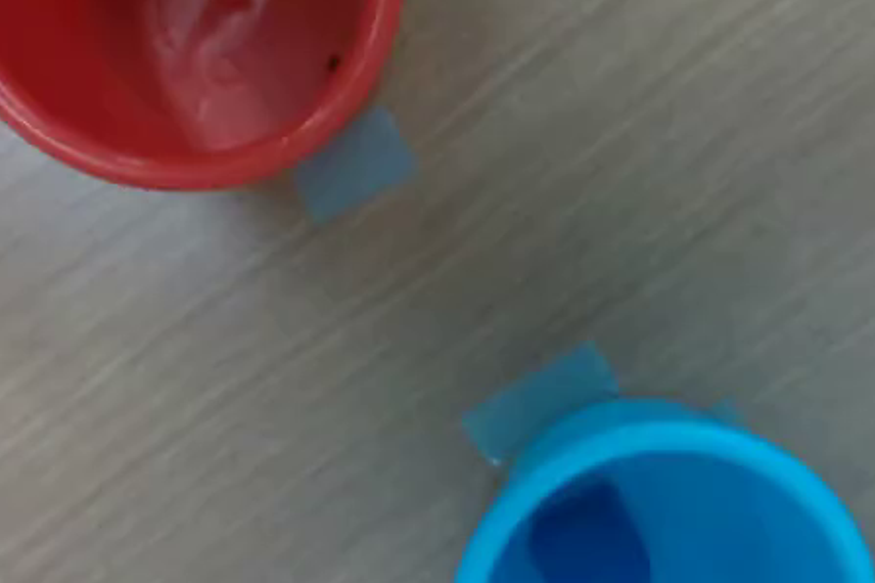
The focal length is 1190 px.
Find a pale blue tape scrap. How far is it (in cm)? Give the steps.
Location: (576, 382)
Edges: (474, 443), (607, 364)
Size in the image = sqrt((607 - 474)^2 + (443 - 364)^2) = 155 px
Actual size: about 4.4 cm
Depth = focal length * actual size / size in the image = 1190 * 4.4 / 155 = 33.8 cm
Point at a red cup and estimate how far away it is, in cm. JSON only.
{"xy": [181, 61], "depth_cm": 30.9}
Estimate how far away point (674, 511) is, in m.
0.34
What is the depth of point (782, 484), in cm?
27.2
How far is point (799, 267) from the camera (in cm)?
33.6
